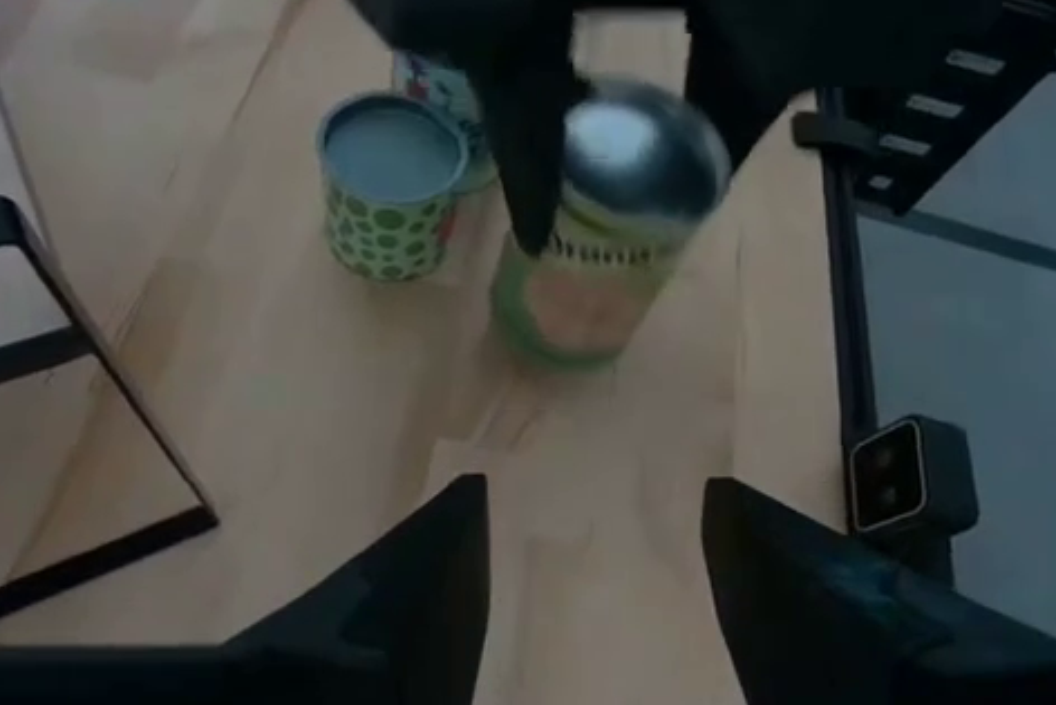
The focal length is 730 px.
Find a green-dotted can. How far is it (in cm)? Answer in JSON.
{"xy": [390, 139], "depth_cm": 31.9}
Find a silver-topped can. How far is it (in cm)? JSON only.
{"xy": [649, 160], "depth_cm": 22.8}
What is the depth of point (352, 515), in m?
0.294
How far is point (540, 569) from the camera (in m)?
0.300
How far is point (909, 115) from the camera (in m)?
0.624
